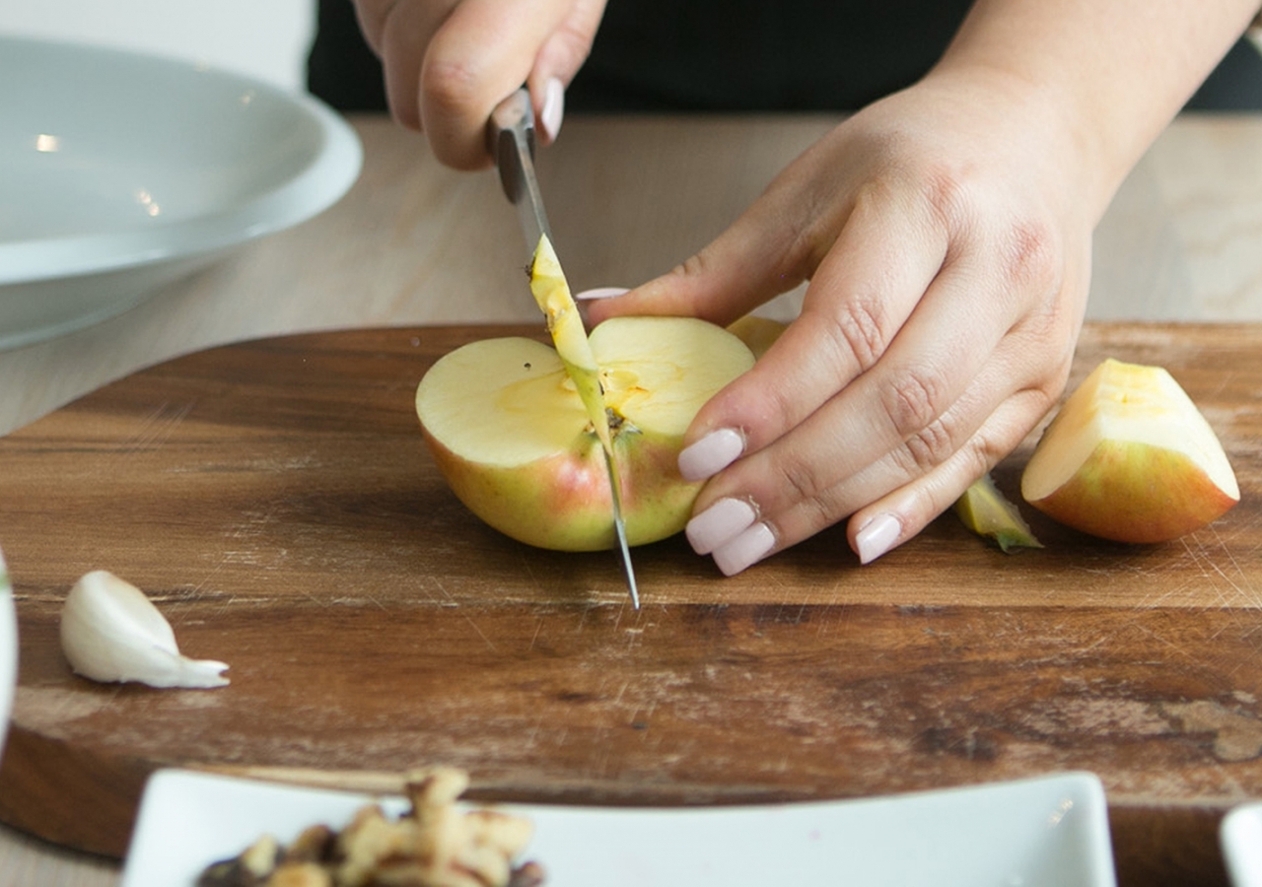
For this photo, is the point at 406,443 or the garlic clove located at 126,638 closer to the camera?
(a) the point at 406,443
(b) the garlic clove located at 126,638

(b) the garlic clove located at 126,638

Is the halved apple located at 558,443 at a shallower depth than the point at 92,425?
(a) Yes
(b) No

(a) Yes

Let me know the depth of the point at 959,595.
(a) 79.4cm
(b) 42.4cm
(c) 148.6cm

(b) 42.4cm

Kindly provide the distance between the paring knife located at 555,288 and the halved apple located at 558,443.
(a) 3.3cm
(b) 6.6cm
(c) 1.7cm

(a) 3.3cm

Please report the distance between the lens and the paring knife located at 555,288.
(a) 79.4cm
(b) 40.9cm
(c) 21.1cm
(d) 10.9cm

(b) 40.9cm

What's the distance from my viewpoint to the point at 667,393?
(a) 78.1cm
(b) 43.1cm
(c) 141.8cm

(b) 43.1cm

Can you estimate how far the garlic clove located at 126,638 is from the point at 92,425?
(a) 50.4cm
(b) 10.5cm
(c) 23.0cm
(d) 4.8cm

(b) 10.5cm

